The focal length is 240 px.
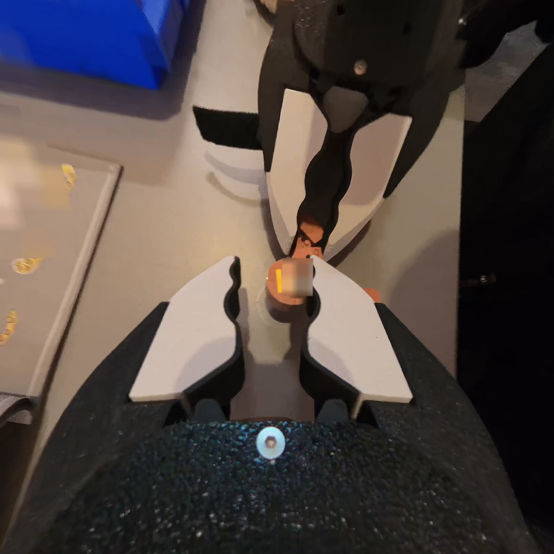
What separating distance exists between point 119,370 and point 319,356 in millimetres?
57

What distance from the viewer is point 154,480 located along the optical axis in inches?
1.70

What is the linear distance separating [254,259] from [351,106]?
0.392ft

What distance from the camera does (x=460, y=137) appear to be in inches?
9.61

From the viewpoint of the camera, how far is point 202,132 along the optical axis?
17.2 cm

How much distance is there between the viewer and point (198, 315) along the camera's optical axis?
0.279ft

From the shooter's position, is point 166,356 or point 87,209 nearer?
point 166,356

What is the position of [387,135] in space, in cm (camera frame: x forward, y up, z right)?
(13.0, 7.5, 5.9)

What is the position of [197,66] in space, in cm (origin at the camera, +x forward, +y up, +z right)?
(22.2, 19.3, -7.3)

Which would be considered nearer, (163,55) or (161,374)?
(161,374)

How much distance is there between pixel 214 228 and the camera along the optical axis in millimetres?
199

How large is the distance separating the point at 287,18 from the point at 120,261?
0.18 m

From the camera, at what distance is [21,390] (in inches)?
6.19

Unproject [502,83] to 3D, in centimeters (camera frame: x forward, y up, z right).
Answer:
(127.7, 100.5, 116.9)

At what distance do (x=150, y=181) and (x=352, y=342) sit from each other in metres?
0.20

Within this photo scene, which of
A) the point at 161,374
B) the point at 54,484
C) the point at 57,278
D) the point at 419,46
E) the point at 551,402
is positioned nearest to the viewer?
the point at 54,484

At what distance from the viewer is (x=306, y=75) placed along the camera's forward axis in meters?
0.12

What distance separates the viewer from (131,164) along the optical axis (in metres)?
0.20

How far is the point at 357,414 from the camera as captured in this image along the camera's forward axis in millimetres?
64

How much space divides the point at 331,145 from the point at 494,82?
1748mm

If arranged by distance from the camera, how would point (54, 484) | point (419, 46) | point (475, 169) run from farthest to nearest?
1. point (475, 169)
2. point (419, 46)
3. point (54, 484)

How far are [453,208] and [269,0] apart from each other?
0.850ft

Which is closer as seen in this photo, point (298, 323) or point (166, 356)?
point (166, 356)
